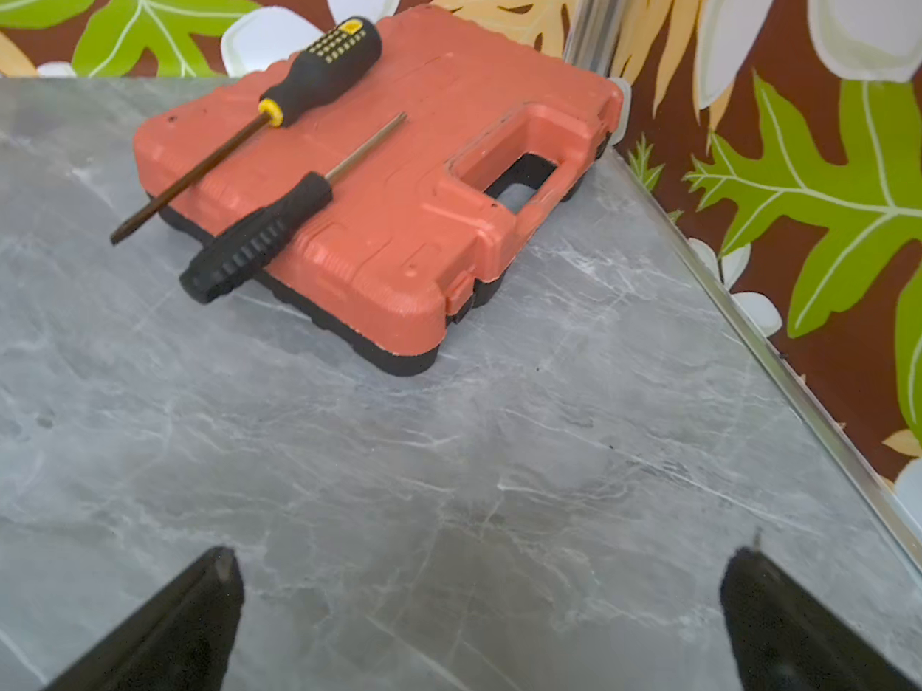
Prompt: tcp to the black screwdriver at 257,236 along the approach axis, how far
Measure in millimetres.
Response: Something like 126 millimetres.

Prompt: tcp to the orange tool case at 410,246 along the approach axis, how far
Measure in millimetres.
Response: Something like 148 millimetres.

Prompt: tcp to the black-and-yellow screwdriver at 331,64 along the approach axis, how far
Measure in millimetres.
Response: Something like 242 millimetres.

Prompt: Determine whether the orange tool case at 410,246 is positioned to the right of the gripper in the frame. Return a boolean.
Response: False

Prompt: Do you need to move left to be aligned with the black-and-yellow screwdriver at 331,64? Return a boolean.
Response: True

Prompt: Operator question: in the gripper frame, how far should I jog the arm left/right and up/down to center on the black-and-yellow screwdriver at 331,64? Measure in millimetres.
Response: Go 86 millimetres to the left and 70 millimetres up.

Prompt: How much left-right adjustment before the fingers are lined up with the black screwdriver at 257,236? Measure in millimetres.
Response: Roughly 91 millimetres to the left.

